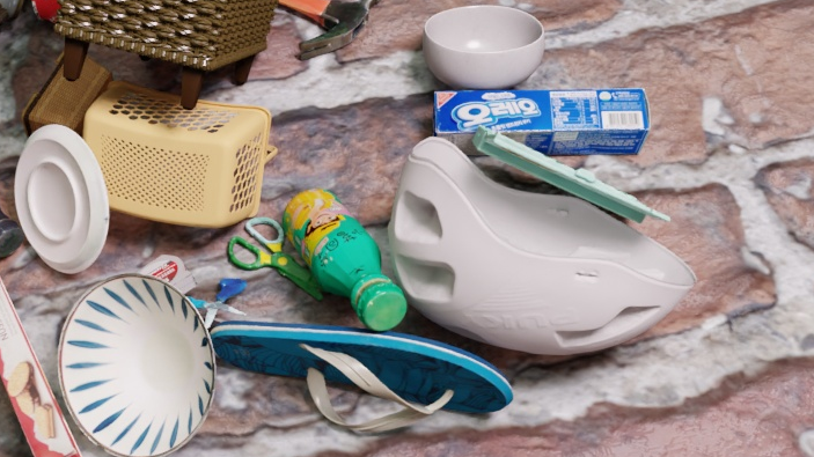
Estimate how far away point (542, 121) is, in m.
1.124
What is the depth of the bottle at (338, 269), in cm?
103.2
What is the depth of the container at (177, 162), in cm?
113.6
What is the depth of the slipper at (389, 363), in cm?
99.8
